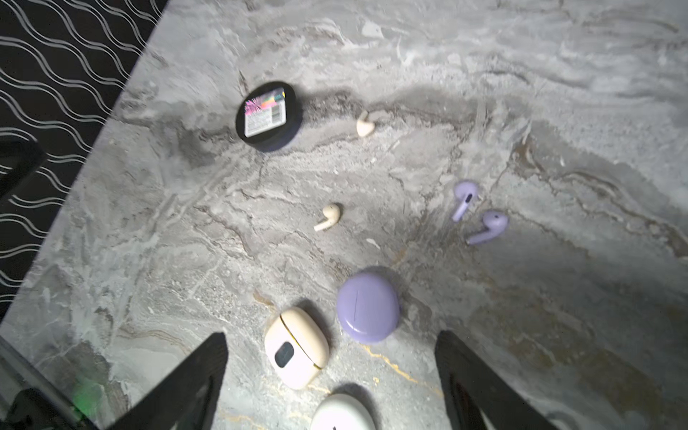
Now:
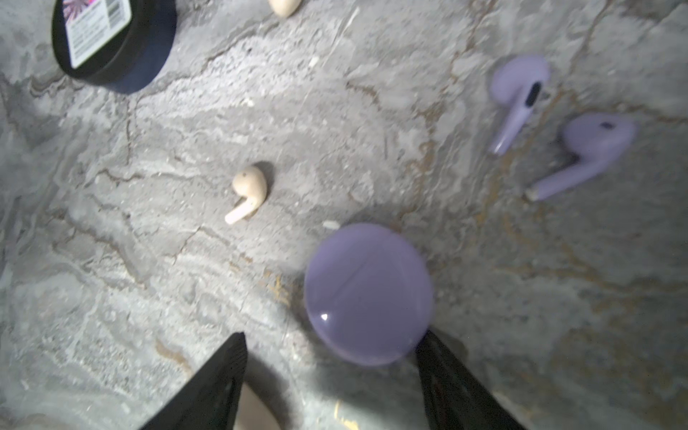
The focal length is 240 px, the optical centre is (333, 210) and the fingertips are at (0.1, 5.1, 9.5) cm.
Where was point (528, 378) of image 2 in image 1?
[459, 328]
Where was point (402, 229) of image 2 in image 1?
[407, 248]
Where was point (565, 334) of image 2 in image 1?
[477, 308]
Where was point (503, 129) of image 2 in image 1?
[457, 210]
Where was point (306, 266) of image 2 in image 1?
[353, 260]
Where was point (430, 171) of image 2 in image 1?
[424, 223]
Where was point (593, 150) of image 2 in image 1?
[492, 226]
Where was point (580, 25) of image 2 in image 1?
[495, 173]
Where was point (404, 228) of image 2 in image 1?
[407, 248]
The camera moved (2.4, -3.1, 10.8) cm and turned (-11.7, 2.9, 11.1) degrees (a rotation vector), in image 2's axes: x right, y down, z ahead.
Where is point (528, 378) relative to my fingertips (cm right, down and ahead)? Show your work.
Match in image 1: (459, 328)
Lens distortion: small
With the camera's turn undone = (459, 328) rotated by (11.7, -2.9, -11.1) degrees = (451, 248)
Parallax in y = 248 − 378 = -130 px
Pixels from centre = 248 − 210 = 38 px
Depth = (focal length × move down − pixels from centre × move ahead) ÷ parallax = (240 × (-3.1) − 38 × 10.8) ÷ (-130) = (-744 − 410.4) ÷ (-130) = -1154.4 ÷ (-130) = 8.9 cm
Right of the camera ≈ 7.2 cm
Down from the camera ≈ 5.8 cm
Offset = (right, down, depth) − fingertips = (7.2, 5.8, 8.9) − (0.1, 5.1, 9.5) = (7.1, 0.7, -0.6) cm
If I closed now, would that point be between the fingertips? no
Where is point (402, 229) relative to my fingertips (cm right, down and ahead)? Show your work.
Match in image 1: (407, 248)
Lens distortion: small
With the camera's turn undone = (407, 248) rotated by (11.7, -2.9, -11.1) degrees = (395, 185)
Parallax in y = 185 − 229 = -44 px
Pixels from centre = 185 − 210 = -25 px
Depth = (focal length × move down − pixels from centre × move ahead) ÷ parallax = (240 × (-3.1) − (-25) × 10.8) ÷ (-44) = (-744 − (-270)) ÷ (-44) = -474 ÷ (-44) = 10.8 cm
Right of the camera = (x − centre x) × depth ÷ focal length = (402 − 333) × 10.8 ÷ 240 = 3.1 cm
Down from the camera = (y − centre y) × depth ÷ focal length = (229 − 210) × 10.8 ÷ 240 = 0.9 cm
Offset = (right, down, depth) − fingertips = (3.1, 0.9, 10.8) − (0.1, 5.1, 9.5) = (3.0, -4.2, 1.3) cm
If I closed now, would that point be between the fingertips? no
